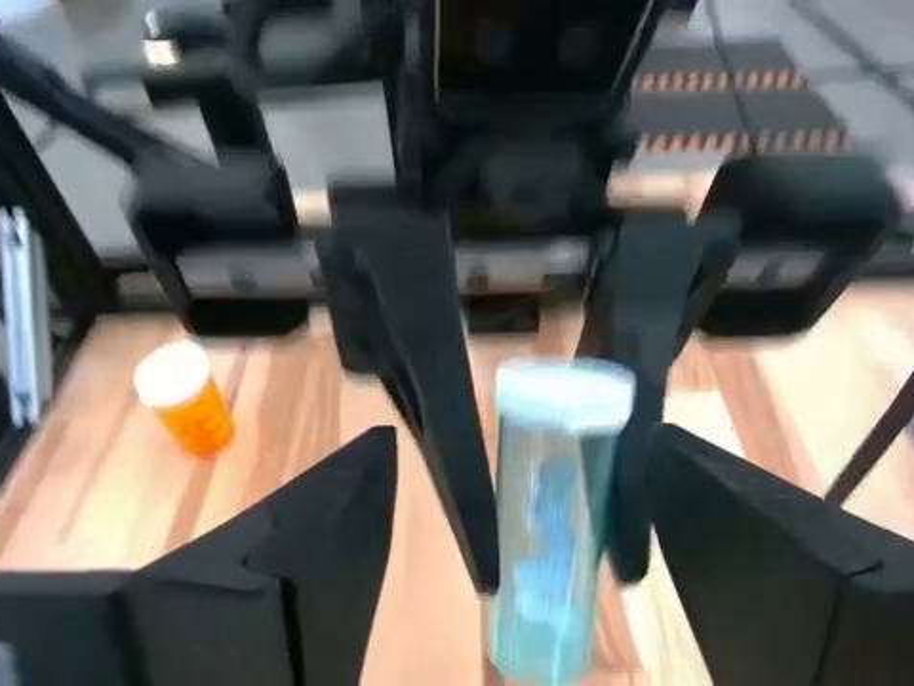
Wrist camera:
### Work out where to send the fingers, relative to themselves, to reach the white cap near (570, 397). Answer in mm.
right by 7; up by 9; forward by 2

